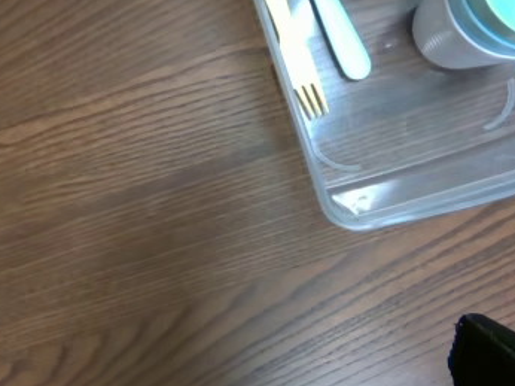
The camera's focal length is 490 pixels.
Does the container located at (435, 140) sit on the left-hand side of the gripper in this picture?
No.
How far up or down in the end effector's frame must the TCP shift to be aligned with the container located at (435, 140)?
0.064 metres down.
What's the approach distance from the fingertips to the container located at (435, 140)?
0.235 metres.
